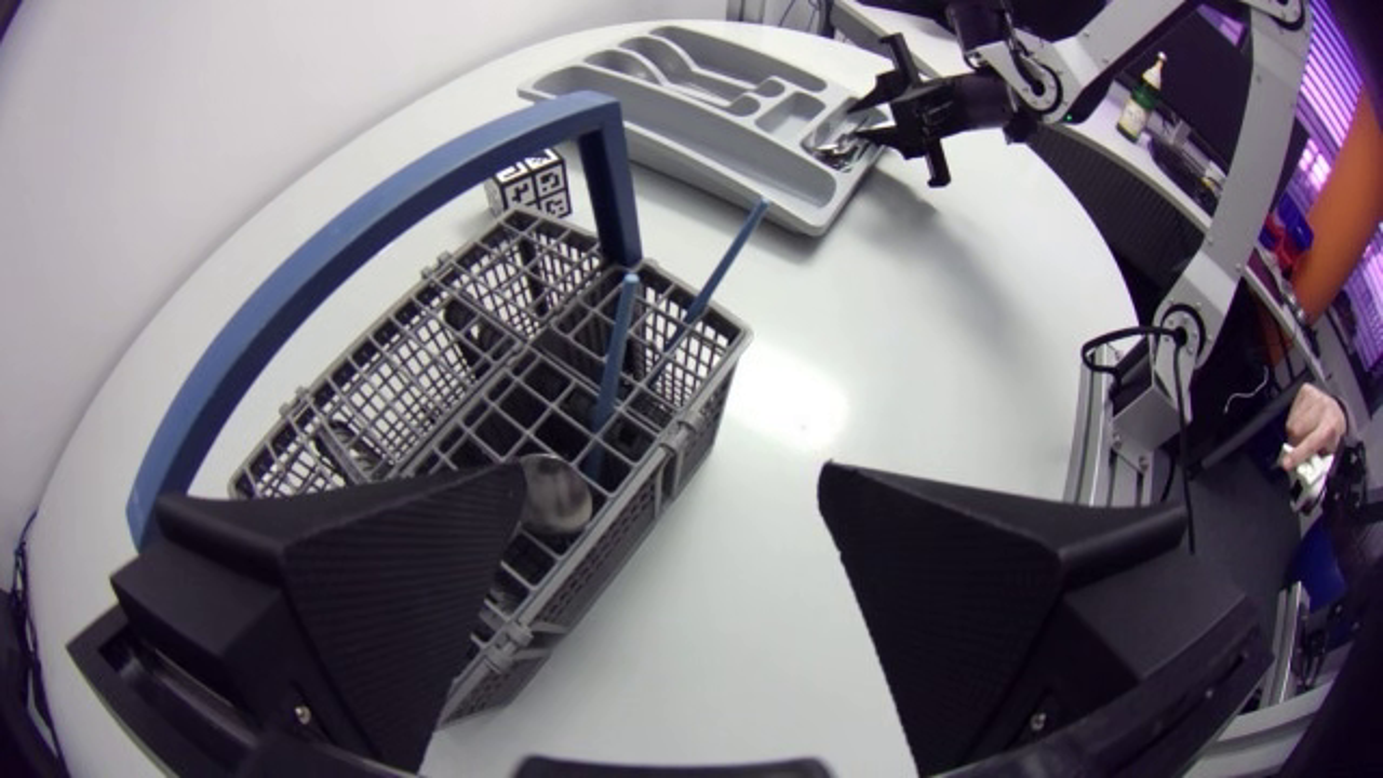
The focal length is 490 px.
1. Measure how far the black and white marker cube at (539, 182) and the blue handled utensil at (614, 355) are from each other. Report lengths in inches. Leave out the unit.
11.0
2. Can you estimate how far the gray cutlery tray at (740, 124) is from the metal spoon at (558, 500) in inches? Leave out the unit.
16.2
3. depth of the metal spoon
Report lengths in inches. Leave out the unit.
5.9
